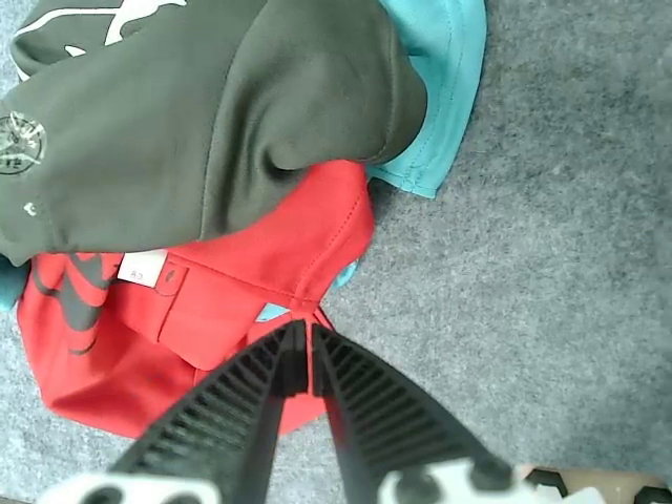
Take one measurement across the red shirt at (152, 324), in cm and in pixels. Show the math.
Actual size ≈ 16.6 cm
Opposite edges: (31, 364), (358, 258)
Size in the image = √((358 - 31)² + (364 - 258)²) = 344 px
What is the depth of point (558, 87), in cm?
22.6
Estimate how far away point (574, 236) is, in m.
0.235
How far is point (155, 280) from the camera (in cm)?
18.9
